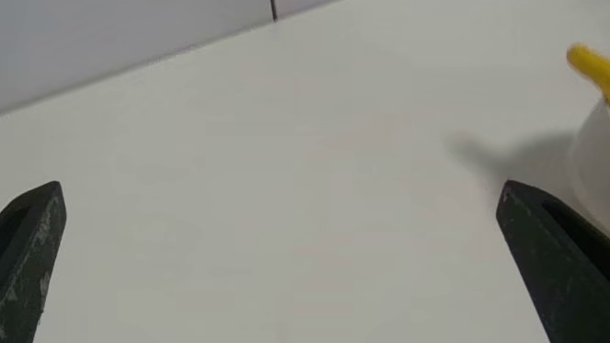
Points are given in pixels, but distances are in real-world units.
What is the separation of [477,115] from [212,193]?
207mm

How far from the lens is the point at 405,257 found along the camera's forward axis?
39.5cm

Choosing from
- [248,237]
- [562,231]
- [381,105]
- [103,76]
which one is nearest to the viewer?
[562,231]

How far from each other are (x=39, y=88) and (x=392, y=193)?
344 millimetres

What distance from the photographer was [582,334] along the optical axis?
0.317ft

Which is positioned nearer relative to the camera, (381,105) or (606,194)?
(606,194)

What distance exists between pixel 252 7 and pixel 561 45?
26.5 cm

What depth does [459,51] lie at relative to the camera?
0.517 metres

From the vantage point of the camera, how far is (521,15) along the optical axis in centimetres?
54.1

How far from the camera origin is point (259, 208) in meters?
0.431

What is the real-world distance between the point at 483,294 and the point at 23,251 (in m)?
0.328

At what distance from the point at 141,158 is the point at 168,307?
142 millimetres

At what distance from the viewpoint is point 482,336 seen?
35.6 cm

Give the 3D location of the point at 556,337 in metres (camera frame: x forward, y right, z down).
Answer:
(0.104, 0.042, 0.028)

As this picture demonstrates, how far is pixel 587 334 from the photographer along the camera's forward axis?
95 millimetres

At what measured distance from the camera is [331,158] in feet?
1.491

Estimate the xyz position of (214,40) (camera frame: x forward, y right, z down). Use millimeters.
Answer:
(570, -88, -125)

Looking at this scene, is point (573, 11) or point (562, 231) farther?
point (573, 11)

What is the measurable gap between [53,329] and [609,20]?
498mm

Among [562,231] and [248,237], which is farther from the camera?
[248,237]

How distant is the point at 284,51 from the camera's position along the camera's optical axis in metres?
0.543

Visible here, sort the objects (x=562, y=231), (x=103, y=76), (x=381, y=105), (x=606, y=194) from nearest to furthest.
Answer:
(x=562, y=231) → (x=606, y=194) → (x=381, y=105) → (x=103, y=76)

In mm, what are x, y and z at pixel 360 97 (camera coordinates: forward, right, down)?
(494, 42, -59)
